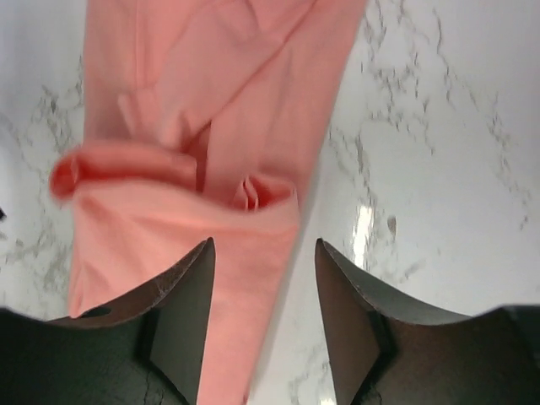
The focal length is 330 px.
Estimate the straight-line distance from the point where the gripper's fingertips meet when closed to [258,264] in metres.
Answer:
0.096

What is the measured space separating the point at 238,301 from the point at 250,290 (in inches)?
0.49

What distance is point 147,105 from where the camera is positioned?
256 mm

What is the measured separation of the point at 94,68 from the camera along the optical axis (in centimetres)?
26.8

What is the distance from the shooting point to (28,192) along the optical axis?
30.0 centimetres

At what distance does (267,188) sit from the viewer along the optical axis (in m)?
0.234

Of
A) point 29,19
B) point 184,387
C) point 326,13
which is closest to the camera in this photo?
point 184,387

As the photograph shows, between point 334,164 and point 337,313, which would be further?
point 334,164

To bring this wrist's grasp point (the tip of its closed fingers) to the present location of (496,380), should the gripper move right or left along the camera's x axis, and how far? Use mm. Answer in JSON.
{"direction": "right", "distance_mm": 27}

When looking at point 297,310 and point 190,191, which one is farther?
point 297,310

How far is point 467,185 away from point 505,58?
3.49 inches

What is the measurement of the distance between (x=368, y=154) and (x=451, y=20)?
0.105m

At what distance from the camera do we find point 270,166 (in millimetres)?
244

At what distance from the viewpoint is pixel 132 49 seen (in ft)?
0.850

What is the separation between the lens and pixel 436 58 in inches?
9.00

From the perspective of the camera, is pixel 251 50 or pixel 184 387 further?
pixel 251 50

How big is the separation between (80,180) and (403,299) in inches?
9.03

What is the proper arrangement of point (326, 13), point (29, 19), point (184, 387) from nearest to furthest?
point (184, 387) → point (326, 13) → point (29, 19)

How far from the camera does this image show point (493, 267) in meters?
0.249

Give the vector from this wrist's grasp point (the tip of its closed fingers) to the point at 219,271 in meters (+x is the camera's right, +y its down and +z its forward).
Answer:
(-0.034, 0.029, 0.094)

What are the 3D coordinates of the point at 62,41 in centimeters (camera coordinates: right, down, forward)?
(-17.0, -13.3, 26.8)

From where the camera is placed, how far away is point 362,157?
24.9 centimetres

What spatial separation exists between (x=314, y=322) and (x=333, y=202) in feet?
0.346

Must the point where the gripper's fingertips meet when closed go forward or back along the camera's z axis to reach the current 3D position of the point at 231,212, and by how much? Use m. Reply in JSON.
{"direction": "forward", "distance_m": 0.075}

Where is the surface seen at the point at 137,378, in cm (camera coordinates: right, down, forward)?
(-2.5, 3.4, 6.3)

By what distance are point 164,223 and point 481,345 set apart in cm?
21.8

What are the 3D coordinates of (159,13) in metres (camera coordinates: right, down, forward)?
(-0.084, -0.147, 0.251)
